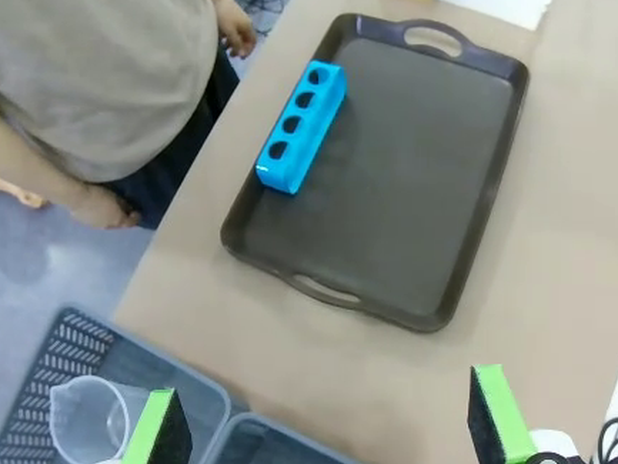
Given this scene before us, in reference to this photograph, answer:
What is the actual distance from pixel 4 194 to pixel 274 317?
1796 millimetres

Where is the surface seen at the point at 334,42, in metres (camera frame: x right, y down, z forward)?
(0.039, -0.270, 0.707)

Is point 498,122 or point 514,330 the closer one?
point 514,330

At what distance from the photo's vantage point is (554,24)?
68.7 cm

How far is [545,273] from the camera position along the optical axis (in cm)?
56.9

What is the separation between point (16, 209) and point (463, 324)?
1.880 metres

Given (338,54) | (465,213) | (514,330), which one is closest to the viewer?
(514,330)

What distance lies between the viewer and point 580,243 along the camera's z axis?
57.5cm

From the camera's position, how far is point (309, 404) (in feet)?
1.829

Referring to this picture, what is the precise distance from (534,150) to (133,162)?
22.34 inches

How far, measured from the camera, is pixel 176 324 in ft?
2.006

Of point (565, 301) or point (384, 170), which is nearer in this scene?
point (565, 301)

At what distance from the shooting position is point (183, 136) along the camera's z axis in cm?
78.6

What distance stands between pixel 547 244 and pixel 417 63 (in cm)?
30.3

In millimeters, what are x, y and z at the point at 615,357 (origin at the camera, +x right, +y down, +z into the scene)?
(360, 143, 522)

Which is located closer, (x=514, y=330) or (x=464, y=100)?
(x=514, y=330)

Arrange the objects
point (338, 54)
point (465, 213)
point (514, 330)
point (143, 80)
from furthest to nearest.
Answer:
point (338, 54) → point (143, 80) → point (465, 213) → point (514, 330)

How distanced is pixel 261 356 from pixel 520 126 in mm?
440

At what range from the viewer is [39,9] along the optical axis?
0.492 meters

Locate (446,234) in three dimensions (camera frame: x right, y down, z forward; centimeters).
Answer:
(16.2, 0.3, 59.9)

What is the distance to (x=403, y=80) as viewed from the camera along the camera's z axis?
2.235ft

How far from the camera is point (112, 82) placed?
623 millimetres

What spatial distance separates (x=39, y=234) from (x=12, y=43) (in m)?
1.487
